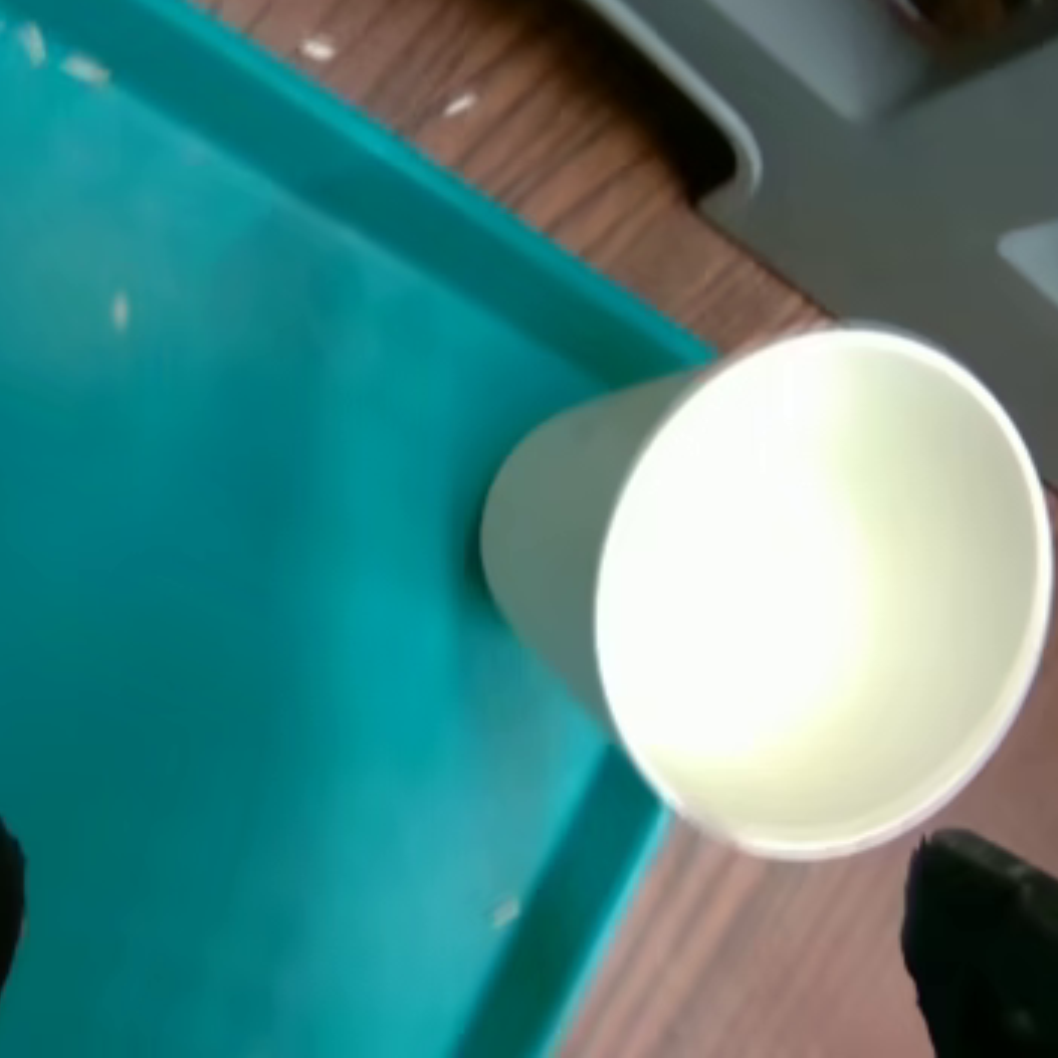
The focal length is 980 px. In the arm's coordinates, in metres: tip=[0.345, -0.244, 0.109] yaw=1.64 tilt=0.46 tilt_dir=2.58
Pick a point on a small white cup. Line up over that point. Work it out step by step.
Small white cup: pixel (863, 541)
Going straight down, the gripper lands at: (313, 632)
Offset right in the picture ≈ 0.075 m
Offset up in the picture ≈ 0.025 m
Picture right, in the arm's axes = (cos(yaw), sin(yaw)) = (cos(1.64), sin(1.64)) = (-0.069, 0.998)
Picture up, in the arm's axes = (-sin(yaw), cos(yaw)) = (-0.998, -0.069)
Move = offset right * picture right + offset up * picture up = 0.075 * (-0.069, 0.998) + 0.025 * (-0.998, -0.069) = (-0.030, 0.073) m
Goal = tip + move = (0.345, -0.244) + (-0.030, 0.073) = (0.315, -0.171) m
Length of the move = sqrt((-0.030)^2 + 0.073^2) = 0.079 m
Lined up before the move (within 0.02 m)? 0.079 >= 0.02, so no
